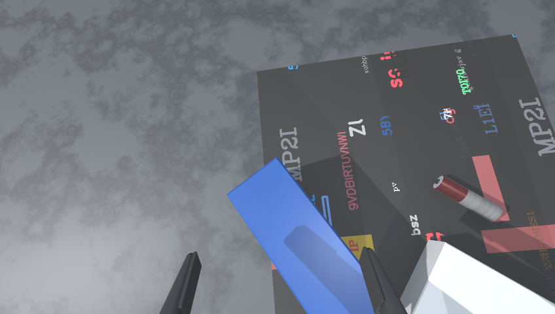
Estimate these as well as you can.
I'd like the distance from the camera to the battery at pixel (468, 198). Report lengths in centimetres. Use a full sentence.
In camera coordinates, the battery at pixel (468, 198) has a depth of 21.0 centimetres.
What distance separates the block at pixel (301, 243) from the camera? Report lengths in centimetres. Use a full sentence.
Looking through the camera, the block at pixel (301, 243) is about 17.2 centimetres away.
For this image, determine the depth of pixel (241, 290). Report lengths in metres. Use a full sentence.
The z-distance from the camera to pixel (241, 290) is 0.225 metres.
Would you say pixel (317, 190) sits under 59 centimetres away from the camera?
yes
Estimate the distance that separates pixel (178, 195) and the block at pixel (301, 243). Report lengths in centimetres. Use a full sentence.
Going straight from pixel (178, 195) to the block at pixel (301, 243) covers 14.4 centimetres.
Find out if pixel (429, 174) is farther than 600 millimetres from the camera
no
